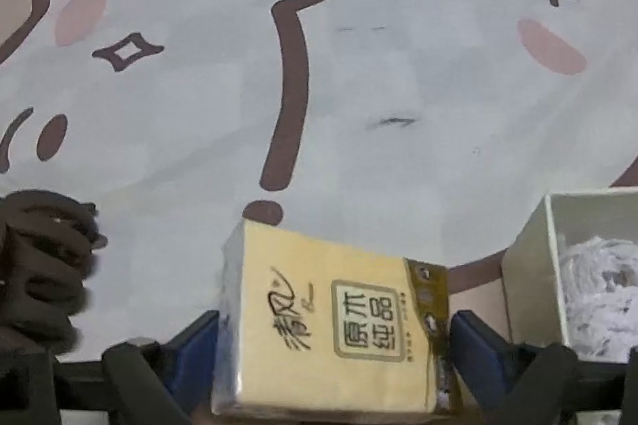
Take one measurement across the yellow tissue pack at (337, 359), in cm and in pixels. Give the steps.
Actual size: about 4.6 cm
Endpoints: (335, 422), (343, 245)
Size in the image = sqrt((343 - 335)^2 + (422 - 245)^2) = 177 px
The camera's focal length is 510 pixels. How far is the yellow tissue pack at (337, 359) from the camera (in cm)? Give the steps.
Depth = focal length * actual size / size in the image = 510 * 4.6 / 177 = 13.3 cm
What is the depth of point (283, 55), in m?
0.23
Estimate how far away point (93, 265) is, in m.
0.17
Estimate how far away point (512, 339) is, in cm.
16.7
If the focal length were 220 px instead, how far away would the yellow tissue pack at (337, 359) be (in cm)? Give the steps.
Depth = focal length * actual size / size in the image = 220 * 4.6 / 177 = 5.7 cm
